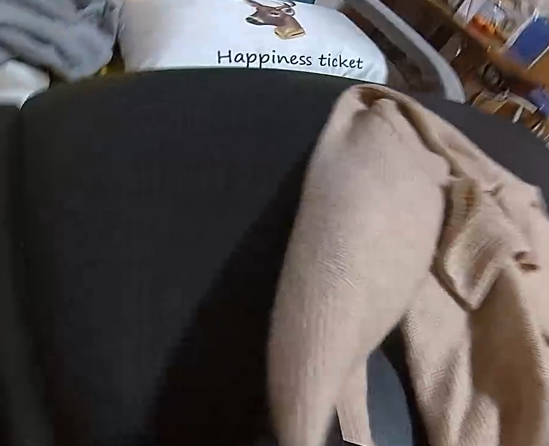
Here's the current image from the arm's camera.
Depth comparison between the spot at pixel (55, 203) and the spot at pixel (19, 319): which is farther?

The spot at pixel (55, 203) is more distant.

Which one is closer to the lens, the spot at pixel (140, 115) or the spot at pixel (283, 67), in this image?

Should be the spot at pixel (140, 115).

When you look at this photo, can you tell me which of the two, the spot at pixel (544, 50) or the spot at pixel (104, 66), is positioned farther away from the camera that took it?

Farther: the spot at pixel (544, 50)

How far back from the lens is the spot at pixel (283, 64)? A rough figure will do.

56 cm from the camera.

